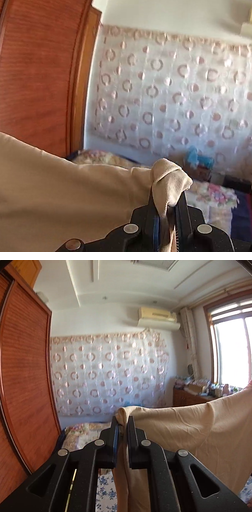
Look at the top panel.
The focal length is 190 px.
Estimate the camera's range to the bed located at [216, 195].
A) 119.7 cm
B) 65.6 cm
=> A
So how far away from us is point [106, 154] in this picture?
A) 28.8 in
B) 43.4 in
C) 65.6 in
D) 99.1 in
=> C
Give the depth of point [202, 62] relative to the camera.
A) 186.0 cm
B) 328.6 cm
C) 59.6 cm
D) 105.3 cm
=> A
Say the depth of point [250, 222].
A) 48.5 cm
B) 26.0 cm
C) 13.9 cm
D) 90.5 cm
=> D
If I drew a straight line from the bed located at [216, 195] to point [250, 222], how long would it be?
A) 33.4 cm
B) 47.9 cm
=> A
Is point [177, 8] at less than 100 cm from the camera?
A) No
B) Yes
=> A
